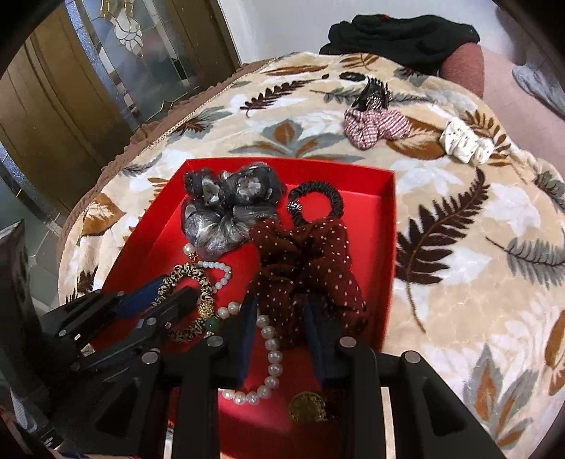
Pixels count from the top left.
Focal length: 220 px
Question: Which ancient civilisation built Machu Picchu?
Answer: The Inca

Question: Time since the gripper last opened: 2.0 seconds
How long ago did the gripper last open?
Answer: 2.0 seconds ago

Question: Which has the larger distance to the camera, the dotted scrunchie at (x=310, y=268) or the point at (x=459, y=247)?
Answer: The point at (x=459, y=247) is further away.

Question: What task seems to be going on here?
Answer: Sorting hair accessories into a box

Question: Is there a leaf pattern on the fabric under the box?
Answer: Yes, the fabric is printed with leaves.

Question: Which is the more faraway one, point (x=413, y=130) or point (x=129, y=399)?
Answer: Point (x=413, y=130) is the farther one.

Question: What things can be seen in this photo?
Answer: A red box holding scrunchies and beaded jewellery, a black gripper, more hair accessories, some cloth items and a leaf-patterned sheet.

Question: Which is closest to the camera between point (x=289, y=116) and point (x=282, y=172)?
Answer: That's point (x=282, y=172).

